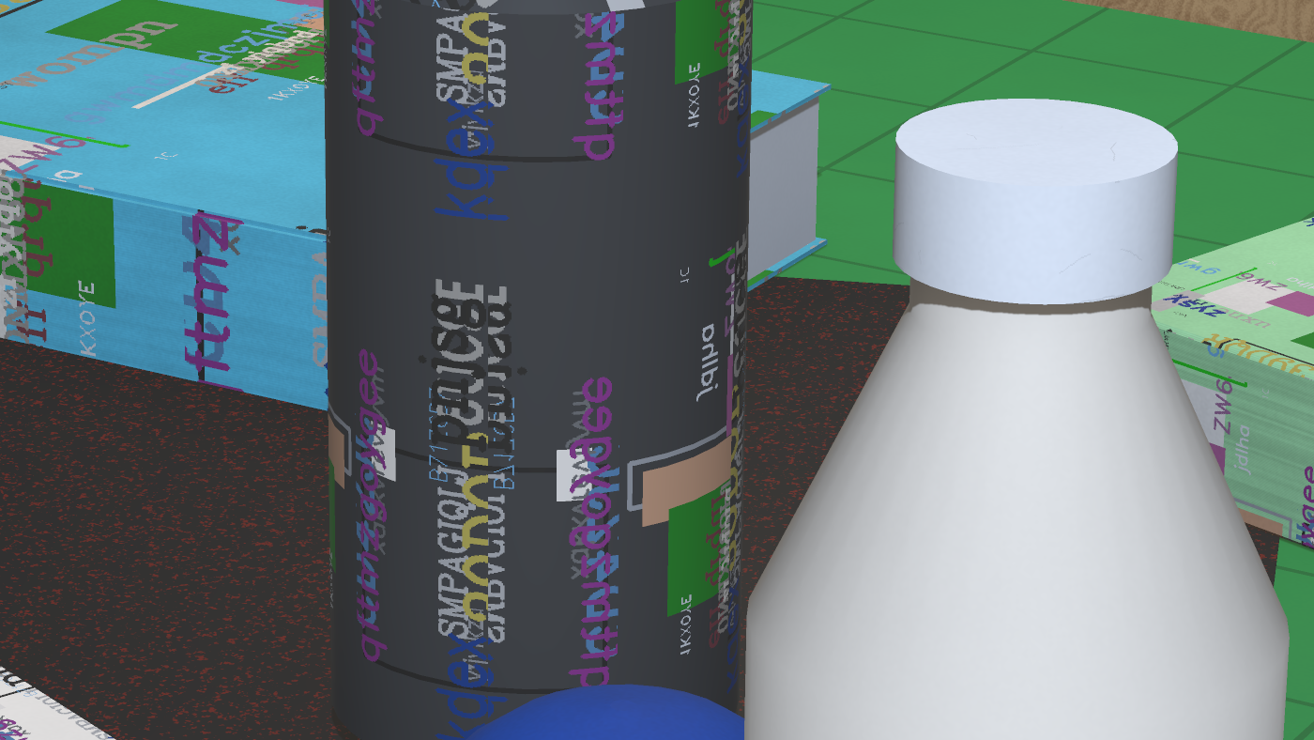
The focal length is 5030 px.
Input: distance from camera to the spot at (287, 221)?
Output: 0.954 meters
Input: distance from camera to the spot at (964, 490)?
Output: 0.530 meters
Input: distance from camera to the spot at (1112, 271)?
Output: 0.527 meters
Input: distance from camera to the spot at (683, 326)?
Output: 0.775 meters
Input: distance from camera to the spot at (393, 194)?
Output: 0.766 meters
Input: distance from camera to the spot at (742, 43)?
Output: 0.774 meters
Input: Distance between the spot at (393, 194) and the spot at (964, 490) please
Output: 0.250 meters
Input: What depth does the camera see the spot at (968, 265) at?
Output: 0.527 meters
